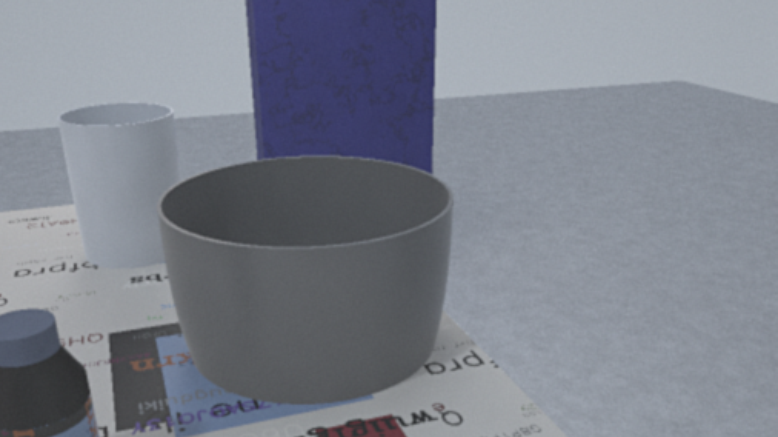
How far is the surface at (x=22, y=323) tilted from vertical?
90°
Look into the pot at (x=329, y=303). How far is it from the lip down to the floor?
9.7 cm
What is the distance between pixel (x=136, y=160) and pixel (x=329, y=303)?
27.3 cm
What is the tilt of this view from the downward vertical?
70°
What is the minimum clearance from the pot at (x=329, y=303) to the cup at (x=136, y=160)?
10.0 cm
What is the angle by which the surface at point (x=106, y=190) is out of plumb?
1°
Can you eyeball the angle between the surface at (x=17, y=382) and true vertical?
28°
